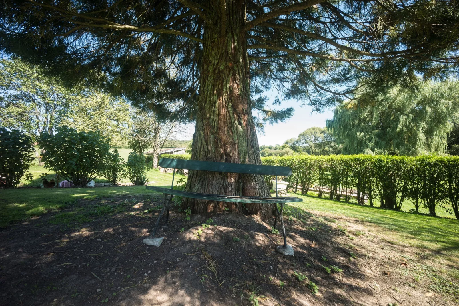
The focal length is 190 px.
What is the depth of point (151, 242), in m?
2.17
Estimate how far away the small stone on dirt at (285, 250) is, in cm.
222.9
